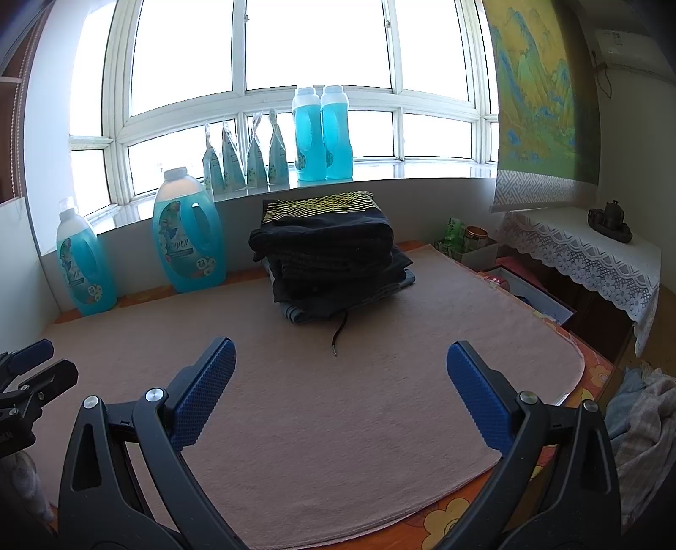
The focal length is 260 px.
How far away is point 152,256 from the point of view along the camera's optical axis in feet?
1.751

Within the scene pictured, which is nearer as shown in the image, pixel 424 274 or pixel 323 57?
pixel 424 274

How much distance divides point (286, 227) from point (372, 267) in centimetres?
15.7

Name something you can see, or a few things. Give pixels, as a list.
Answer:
- thin black cord (338, 332)

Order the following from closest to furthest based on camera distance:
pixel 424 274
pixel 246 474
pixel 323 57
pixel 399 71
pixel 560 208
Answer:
pixel 246 474 < pixel 424 274 < pixel 560 208 < pixel 323 57 < pixel 399 71

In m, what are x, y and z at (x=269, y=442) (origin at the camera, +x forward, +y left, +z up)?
(0.225, 0.074, -0.187)

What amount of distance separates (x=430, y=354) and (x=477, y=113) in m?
1.858

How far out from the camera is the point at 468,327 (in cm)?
38.2

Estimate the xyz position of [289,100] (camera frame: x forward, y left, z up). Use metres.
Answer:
(1.116, 0.253, 0.843)

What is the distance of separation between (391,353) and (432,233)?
532 millimetres

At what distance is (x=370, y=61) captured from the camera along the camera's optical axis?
1172 millimetres

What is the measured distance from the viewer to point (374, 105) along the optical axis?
126.2 cm

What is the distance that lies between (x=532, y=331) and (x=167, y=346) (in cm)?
62.1

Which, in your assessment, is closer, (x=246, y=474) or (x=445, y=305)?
(x=246, y=474)

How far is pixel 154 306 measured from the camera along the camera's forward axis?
474 mm

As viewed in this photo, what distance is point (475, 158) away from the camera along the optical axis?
161.2 cm

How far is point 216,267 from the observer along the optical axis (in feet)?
1.794

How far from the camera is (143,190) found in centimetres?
106.4
